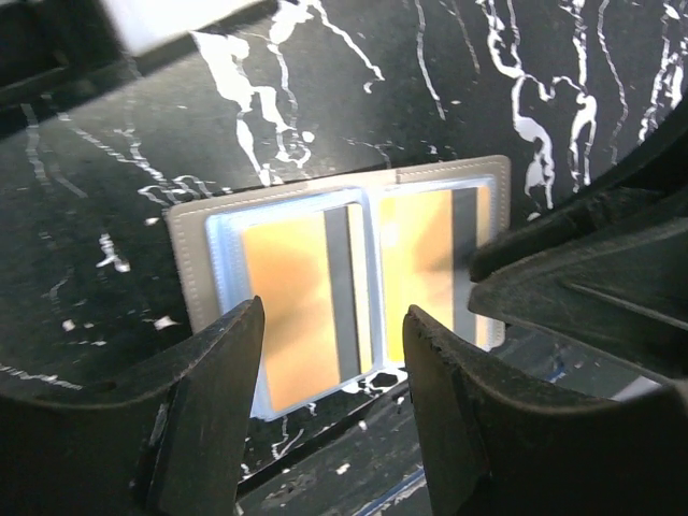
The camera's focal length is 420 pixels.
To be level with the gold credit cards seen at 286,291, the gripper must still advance 26 mm.
